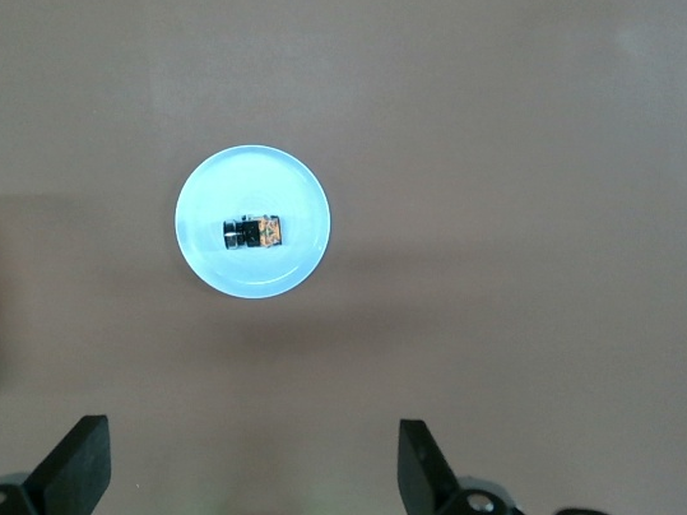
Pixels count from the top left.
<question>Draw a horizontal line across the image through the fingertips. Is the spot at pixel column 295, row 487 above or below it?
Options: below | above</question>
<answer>below</answer>
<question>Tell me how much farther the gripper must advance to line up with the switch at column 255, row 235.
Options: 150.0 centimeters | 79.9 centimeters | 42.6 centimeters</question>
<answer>42.6 centimeters</answer>
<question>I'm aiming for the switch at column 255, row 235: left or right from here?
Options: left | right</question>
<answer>left</answer>
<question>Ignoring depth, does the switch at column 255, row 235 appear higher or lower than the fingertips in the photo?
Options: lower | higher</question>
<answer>higher</answer>
